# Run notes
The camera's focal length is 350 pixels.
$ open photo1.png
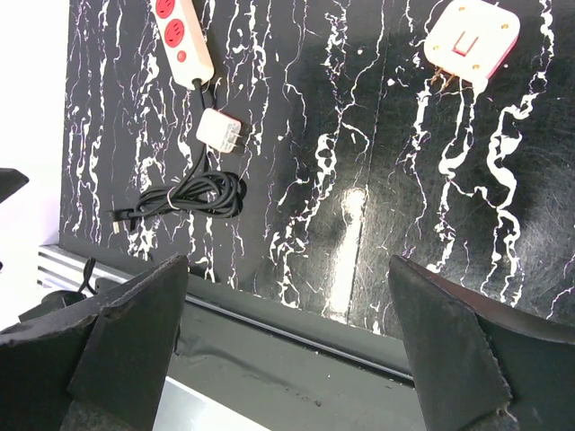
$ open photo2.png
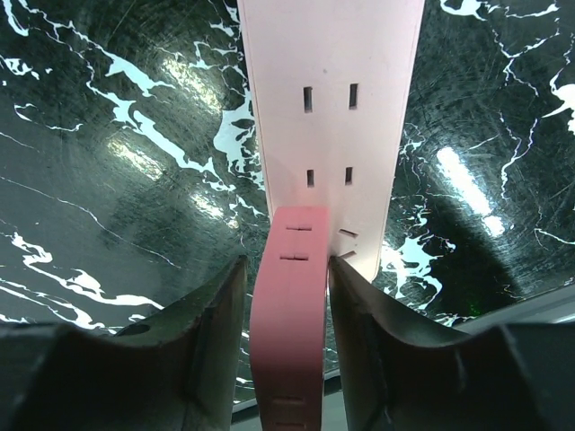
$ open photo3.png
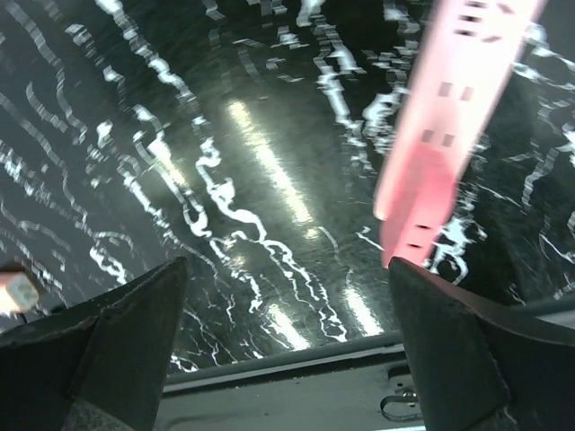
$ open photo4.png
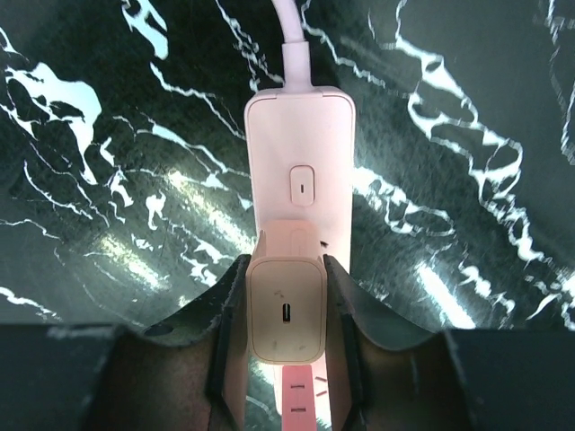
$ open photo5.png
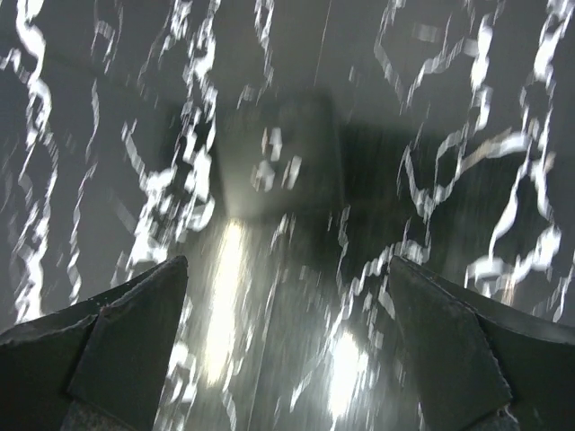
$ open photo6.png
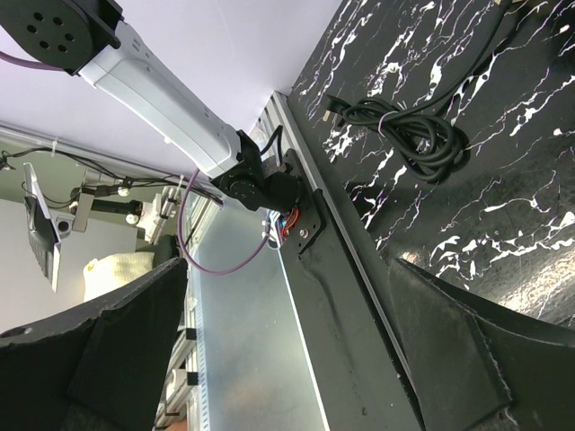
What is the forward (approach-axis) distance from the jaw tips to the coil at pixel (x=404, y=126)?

25.5 cm

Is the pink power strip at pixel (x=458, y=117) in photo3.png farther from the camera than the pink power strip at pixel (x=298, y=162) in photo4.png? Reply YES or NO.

YES

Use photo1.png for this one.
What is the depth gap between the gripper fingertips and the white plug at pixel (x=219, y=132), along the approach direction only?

27.5 cm

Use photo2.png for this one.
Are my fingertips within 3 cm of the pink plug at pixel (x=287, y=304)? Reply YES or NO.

NO

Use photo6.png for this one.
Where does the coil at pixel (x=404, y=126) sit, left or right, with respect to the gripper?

right

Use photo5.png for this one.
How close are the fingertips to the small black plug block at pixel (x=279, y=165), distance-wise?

9.8 cm

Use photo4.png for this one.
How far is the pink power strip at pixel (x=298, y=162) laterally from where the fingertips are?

right: 0.5 cm

